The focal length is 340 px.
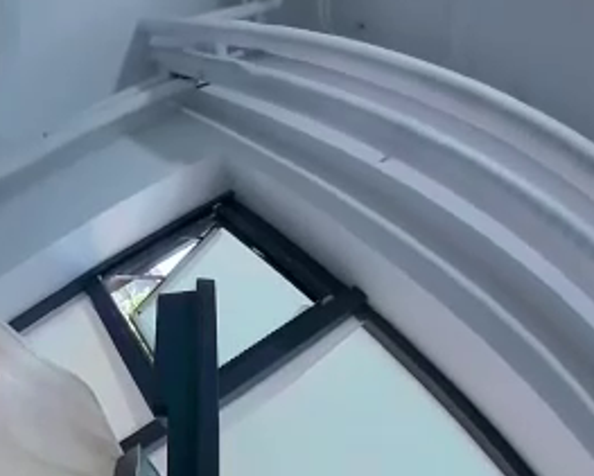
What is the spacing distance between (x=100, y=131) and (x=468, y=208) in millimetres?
2055

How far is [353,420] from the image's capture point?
3.799 ft

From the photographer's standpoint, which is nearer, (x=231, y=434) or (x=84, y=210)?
(x=231, y=434)

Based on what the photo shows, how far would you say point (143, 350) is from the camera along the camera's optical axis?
4.171 ft

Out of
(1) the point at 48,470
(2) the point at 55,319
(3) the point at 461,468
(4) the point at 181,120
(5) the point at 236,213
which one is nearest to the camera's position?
(1) the point at 48,470

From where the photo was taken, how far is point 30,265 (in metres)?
1.261

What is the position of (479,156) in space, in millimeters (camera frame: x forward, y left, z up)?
(1097, -567, 267)

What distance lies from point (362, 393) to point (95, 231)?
137.7cm

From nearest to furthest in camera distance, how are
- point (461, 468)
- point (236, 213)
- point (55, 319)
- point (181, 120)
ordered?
point (461, 468), point (55, 319), point (236, 213), point (181, 120)

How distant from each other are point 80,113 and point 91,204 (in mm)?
718

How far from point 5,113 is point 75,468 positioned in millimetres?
2294

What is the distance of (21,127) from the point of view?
1.827 meters

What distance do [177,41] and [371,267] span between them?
187.0 centimetres

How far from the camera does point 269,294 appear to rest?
1.646 meters

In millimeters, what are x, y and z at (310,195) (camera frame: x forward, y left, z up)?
(1510, -58, 180)

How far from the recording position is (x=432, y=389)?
1247mm

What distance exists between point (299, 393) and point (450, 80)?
44.85 inches

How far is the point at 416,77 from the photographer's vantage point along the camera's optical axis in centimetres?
109.2

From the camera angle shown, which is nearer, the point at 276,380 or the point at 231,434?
the point at 231,434

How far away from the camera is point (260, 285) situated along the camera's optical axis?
1.689 meters

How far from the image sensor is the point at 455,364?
1205 millimetres

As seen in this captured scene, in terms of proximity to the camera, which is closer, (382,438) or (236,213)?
(382,438)

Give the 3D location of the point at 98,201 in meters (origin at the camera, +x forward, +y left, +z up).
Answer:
(1.527, 0.946, 0.223)
